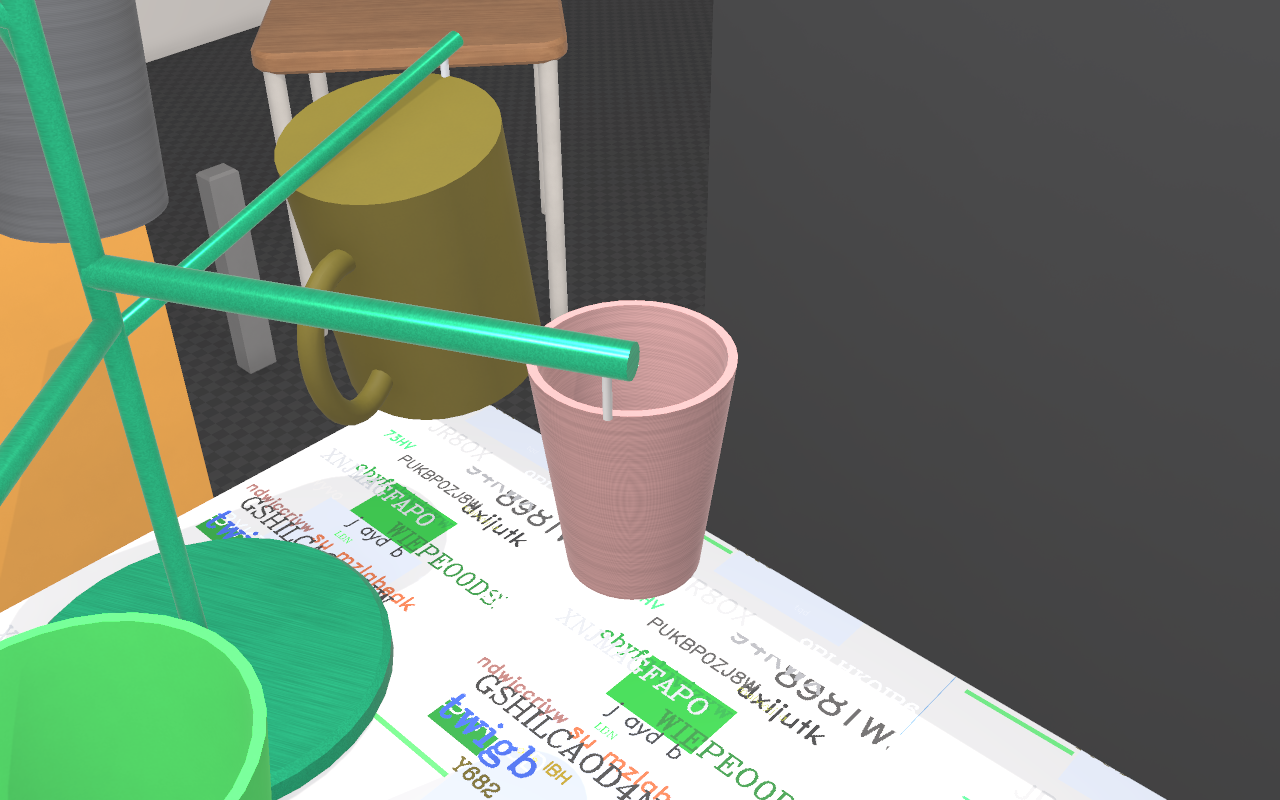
Prompt: Measure how far the mug at (x=411, y=243) and the cup at (x=637, y=458) are from each other.
a) 13.7 cm
b) 24.9 cm
Response: a)

Prompt: Where along the depth axis is the cup at (x=637, y=458), counting from the camera?
a) 38.8 cm
b) 27.1 cm
Response: a)

Prompt: Straight-line distance, point (x=334, y=370) to point (x=608, y=643)?
a) 529.1 cm
b) 150.1 cm
c) 281.8 cm
Response: b)

Prompt: Give the 3D distance separating point (x=441, y=381) and point (x=741, y=235).
a) 69.0 cm
b) 256.4 cm
c) 35.8 cm
d) 133.0 cm
Response: c)

Prompt: Using depth, how far is point (x=1083, y=581) from point (x=150, y=688)?
a) 57.5 cm
b) 97.1 cm
Response: a)

Prompt: Looking at this photo, would you say point (x=608, y=643) is nearer to the camera than point (x=648, y=382)?
a) No
b) Yes
Response: a)

Prompt: Let me know the depth of point (x=741, y=235).
a) 83.1 cm
b) 243.0 cm
c) 142.1 cm
Response: a)

Prompt: Camera-to-mug at (x=411, y=243) range?
a) 46.9 cm
b) 23.2 cm
c) 94.8 cm
Response: a)

